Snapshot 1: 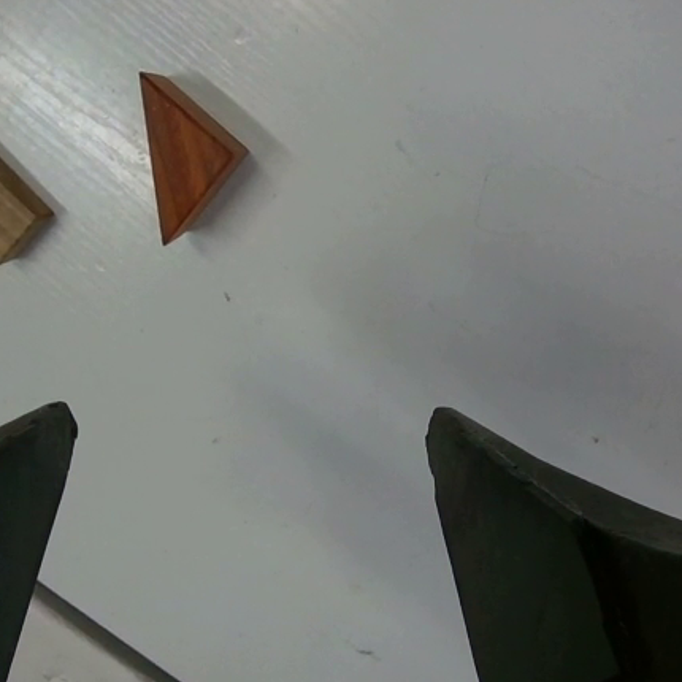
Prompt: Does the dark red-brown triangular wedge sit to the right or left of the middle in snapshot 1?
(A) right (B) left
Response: B

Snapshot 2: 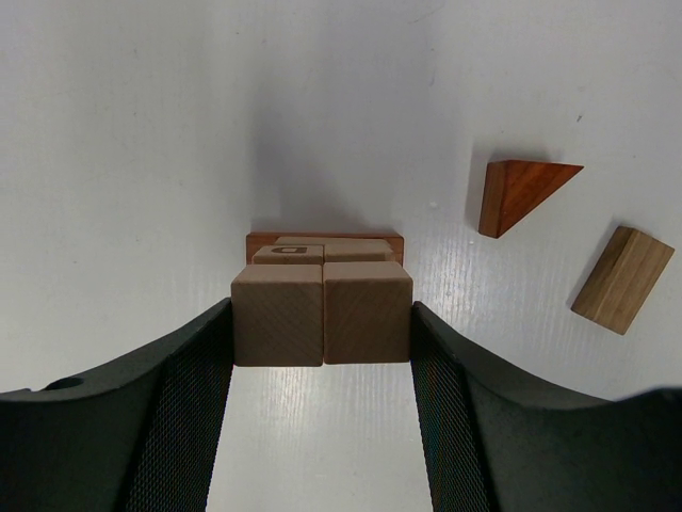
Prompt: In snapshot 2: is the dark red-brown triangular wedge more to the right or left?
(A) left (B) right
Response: B

